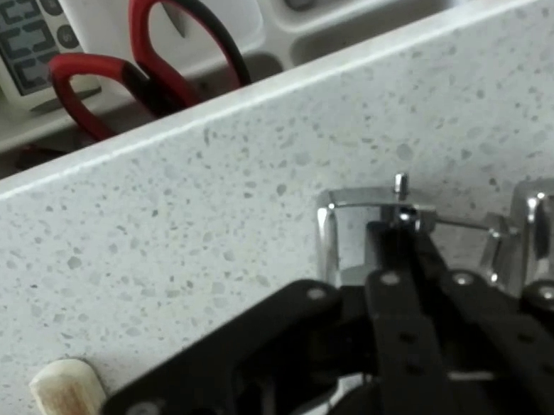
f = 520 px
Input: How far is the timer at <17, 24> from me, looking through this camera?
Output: 0.295 m.
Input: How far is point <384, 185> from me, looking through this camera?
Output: 0.167 m.
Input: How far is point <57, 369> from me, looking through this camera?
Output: 0.199 m.
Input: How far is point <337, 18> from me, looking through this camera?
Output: 0.256 m.
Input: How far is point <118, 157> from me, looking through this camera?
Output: 0.170 m.
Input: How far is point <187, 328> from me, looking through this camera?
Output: 0.195 m.
